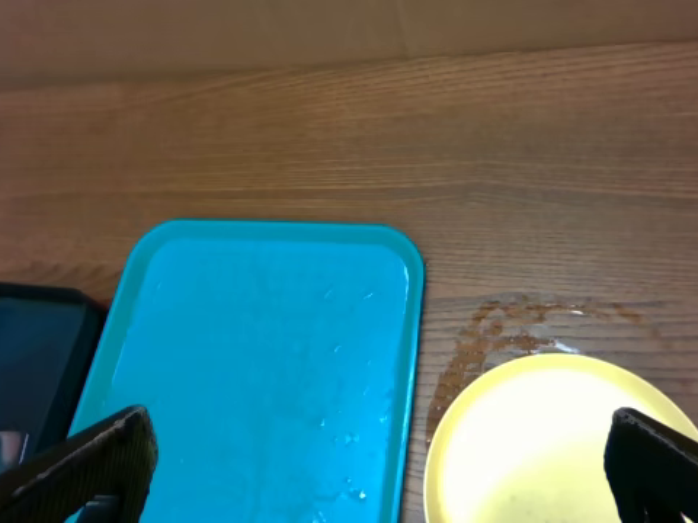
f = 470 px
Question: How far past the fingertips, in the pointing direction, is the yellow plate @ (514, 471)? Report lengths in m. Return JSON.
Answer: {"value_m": 0.167}

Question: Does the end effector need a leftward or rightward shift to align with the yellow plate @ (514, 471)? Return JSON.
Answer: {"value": "right"}

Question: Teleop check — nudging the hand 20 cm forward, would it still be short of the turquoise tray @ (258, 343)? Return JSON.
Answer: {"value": true}

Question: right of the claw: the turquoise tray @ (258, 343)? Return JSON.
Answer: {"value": false}

